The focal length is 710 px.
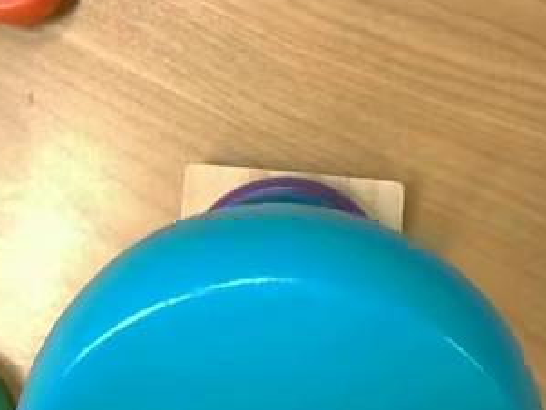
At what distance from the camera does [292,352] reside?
70mm

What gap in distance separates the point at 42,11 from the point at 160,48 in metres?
0.047

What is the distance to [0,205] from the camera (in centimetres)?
29.2

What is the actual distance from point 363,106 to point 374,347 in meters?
0.221

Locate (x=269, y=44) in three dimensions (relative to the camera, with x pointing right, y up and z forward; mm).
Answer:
(-1, 64, 284)

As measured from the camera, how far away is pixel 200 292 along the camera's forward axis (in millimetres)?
69

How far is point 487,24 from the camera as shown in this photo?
10.98 inches

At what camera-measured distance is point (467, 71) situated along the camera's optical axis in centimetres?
28.0

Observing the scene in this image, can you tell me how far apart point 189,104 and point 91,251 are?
7.3cm

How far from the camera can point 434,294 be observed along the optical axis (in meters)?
0.072

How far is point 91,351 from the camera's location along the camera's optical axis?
0.071 metres

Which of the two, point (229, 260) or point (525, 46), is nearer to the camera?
point (229, 260)

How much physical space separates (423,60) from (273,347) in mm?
231

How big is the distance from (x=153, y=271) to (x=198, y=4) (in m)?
0.230

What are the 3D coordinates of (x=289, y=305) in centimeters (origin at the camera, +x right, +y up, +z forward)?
(0.2, -1.0, 6.9)

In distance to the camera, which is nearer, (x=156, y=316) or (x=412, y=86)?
(x=156, y=316)

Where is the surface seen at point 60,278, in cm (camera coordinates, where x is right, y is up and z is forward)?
(-8.8, -3.1, 29.2)

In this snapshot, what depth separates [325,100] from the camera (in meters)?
0.283

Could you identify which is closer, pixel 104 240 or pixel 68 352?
pixel 68 352

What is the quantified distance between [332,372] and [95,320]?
25 mm

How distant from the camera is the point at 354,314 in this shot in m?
0.069
